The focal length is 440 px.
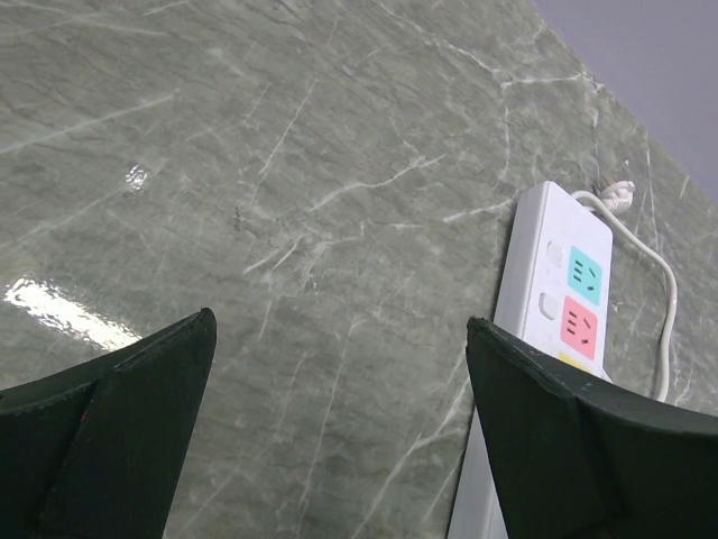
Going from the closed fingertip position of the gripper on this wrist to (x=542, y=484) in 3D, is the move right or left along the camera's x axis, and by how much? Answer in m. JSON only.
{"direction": "right", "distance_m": 0.043}

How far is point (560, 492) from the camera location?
0.081m

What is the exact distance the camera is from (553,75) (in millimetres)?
459

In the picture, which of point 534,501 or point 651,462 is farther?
point 534,501

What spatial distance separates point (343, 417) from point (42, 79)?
21.7cm

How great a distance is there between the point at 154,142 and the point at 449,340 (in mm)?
202

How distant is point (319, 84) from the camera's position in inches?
11.31

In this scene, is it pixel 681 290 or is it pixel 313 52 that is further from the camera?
pixel 681 290

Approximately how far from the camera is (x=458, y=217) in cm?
31.6

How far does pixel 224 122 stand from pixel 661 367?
41.6 centimetres

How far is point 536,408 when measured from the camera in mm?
91

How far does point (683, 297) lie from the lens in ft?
1.503

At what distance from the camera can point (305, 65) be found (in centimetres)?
28.7

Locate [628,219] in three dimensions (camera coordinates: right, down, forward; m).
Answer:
(0.279, -0.054, 0.447)

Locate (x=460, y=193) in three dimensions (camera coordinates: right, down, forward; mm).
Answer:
(76, -58, 325)

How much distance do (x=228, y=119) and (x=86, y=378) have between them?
0.625ft

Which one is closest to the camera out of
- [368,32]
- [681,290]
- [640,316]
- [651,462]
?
[651,462]

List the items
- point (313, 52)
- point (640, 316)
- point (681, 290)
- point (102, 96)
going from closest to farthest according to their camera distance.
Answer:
point (102, 96), point (313, 52), point (640, 316), point (681, 290)

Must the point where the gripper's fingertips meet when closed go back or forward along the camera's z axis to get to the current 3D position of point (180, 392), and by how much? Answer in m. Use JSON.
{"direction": "back", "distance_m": 0.028}

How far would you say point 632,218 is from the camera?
45.2 centimetres

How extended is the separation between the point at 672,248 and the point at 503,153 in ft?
0.854

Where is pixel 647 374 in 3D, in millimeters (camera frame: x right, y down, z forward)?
(254, 89, 380)

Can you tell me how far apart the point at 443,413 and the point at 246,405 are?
11.8 cm

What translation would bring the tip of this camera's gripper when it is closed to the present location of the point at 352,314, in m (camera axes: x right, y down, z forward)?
(0.003, 0.006, 0.098)

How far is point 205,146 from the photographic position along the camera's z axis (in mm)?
234

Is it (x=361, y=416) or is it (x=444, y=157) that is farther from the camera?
(x=444, y=157)

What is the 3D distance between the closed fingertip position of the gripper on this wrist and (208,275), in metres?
0.094
